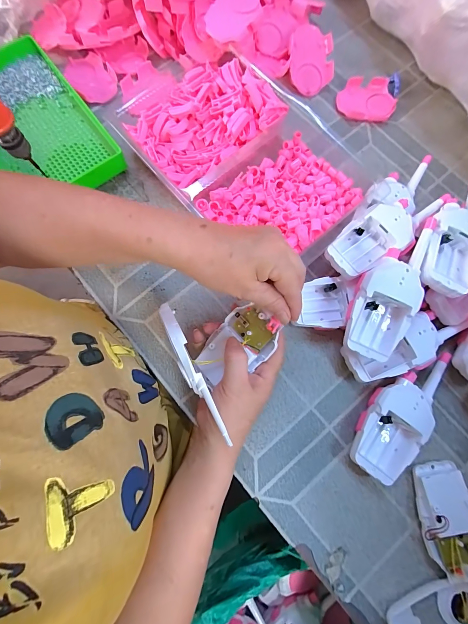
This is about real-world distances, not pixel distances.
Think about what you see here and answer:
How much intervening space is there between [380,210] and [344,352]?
0.172 metres

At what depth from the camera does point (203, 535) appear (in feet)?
0.914

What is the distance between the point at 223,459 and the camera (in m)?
0.283

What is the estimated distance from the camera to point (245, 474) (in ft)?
1.092

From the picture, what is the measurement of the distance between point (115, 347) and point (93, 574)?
0.596ft

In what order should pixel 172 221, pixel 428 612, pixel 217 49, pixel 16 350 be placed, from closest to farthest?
1. pixel 16 350
2. pixel 172 221
3. pixel 428 612
4. pixel 217 49

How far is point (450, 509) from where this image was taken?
12.02 inches

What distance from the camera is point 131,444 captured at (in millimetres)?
232

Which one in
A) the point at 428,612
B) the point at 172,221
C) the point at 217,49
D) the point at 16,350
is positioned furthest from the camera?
the point at 217,49

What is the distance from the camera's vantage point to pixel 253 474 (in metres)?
0.333

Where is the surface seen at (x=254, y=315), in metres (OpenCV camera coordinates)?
(0.022, 0.004, 0.317)

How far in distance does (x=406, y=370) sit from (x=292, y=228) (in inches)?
8.27

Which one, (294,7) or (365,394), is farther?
(294,7)

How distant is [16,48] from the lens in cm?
41.2

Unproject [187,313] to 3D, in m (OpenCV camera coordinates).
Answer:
(-0.060, 0.002, 0.370)

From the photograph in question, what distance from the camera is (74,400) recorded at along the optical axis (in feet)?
0.669

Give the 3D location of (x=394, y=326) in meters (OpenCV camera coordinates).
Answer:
(0.180, 0.017, 0.323)

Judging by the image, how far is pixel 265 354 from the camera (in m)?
0.307

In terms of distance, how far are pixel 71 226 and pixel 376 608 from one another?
1.629 feet

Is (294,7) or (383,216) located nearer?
(383,216)

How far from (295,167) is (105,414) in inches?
14.53

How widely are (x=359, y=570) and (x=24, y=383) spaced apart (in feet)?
1.264

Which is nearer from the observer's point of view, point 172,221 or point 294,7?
point 172,221
